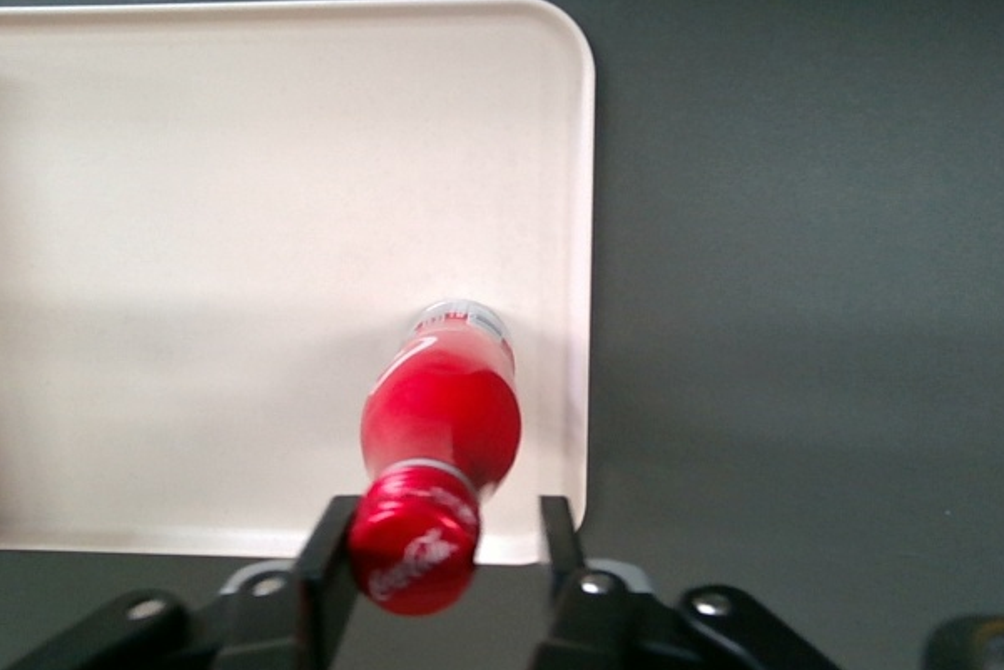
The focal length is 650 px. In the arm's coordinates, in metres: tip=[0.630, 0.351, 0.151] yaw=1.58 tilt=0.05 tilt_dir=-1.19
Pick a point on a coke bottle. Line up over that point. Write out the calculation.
Coke bottle: at (440, 416)
Spot straight below the gripper: (441, 529)
Offset right in the picture ≈ -0.002 m
Offset up in the picture ≈ 0.021 m
Picture right, in the arm's axes = (cos(yaw), sin(yaw)) = (cos(1.58), sin(1.58)) = (-0.009, 1.000)
Picture up, in the arm's axes = (-sin(yaw), cos(yaw)) = (-1.000, -0.009)
Move = offset right × picture right + offset up × picture up = -0.002 × (-0.009, 1.000) + 0.021 × (-1.000, -0.009) = (-0.021, -0.002) m
New position = tip + move = (0.630, 0.351) + (-0.021, -0.002) = (0.609, 0.349) m
Distance to move = √((-0.021)² + (-0.002)²) = 0.021 m
Lined up already (within 0.02 m)? 0.021 ≥ 0.02, so no
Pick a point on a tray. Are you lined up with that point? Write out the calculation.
Tray: at (191, 208)
Spot straight below the gripper: (441, 529)
Offset right in the picture ≈ -0.137 m
Offset up in the picture ≈ 0.080 m
Picture right, in the arm's axes = (cos(yaw), sin(yaw)) = (cos(1.58), sin(1.58)) = (-0.009, 1.000)
Picture up, in the arm's axes = (-sin(yaw), cos(yaw)) = (-1.000, -0.009)
Move = offset right × picture right + offset up × picture up = -0.137 × (-0.009, 1.000) + 0.080 × (-1.000, -0.009) = (-0.079, -0.138) m
New position = tip + move = (0.630, 0.351) + (-0.079, -0.138) = (0.551, 0.213) m
Distance to move = √((-0.079)² + (-0.138)²) = 0.159 m
Lined up (within 0.02 m)? 0.159 ≥ 0.02, so no
